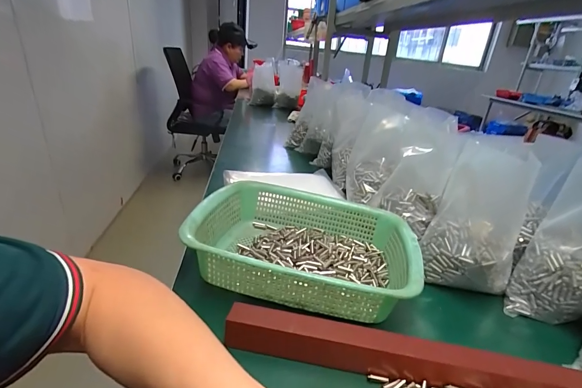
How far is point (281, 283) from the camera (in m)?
0.41
